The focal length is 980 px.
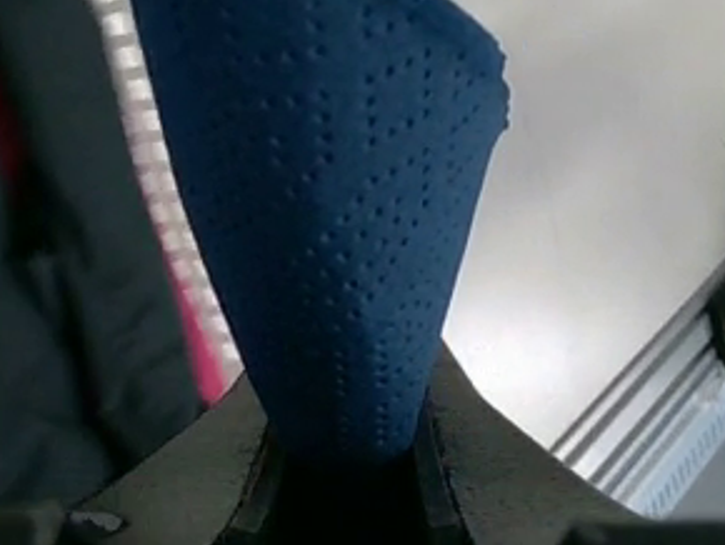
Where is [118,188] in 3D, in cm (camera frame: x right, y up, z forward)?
(-7.0, 2.4, 28.1)

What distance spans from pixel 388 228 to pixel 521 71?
1.617 feet

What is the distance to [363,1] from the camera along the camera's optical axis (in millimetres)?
71

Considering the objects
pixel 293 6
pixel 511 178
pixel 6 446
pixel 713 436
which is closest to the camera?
pixel 293 6

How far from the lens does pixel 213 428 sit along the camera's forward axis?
10.1 centimetres

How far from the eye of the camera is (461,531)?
0.073 meters

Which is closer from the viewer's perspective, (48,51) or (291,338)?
(291,338)

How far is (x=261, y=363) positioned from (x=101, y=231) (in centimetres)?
19.4

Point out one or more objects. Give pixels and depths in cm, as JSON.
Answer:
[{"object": "roll", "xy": [313, 111], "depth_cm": 7.5}]

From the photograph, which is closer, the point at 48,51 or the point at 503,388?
the point at 48,51

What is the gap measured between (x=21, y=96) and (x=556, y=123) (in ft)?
1.277

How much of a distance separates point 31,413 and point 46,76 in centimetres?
9.0

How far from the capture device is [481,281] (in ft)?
1.798

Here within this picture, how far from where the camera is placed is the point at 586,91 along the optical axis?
603mm

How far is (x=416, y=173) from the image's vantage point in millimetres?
82

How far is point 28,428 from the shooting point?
261 millimetres

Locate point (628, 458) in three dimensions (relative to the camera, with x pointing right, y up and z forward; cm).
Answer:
(18.3, -12.7, 67.8)

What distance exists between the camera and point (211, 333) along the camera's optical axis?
33.3cm
